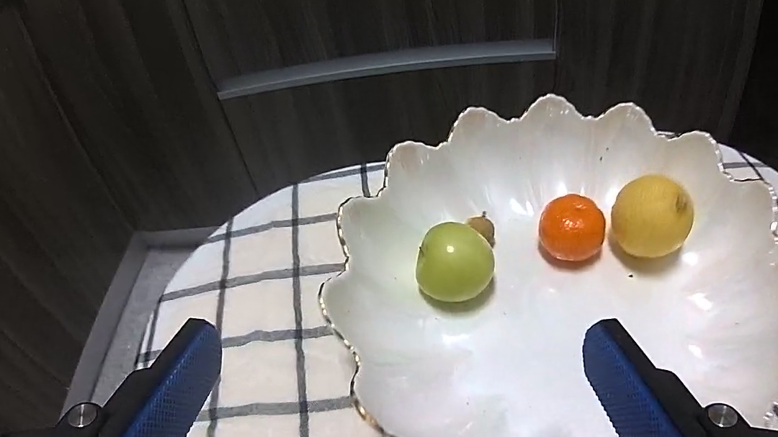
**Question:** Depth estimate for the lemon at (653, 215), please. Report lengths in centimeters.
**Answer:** Roughly 24.1 cm

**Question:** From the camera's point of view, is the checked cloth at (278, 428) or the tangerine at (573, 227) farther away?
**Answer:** The tangerine

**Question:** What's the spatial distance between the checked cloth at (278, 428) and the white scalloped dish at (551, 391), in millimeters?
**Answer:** Roughly 161 mm

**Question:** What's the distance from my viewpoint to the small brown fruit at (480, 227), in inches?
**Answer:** Roughly 11.2 in

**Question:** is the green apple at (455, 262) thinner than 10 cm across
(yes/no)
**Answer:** Yes

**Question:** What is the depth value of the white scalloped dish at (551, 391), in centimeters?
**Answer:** Roughly 22.5 cm

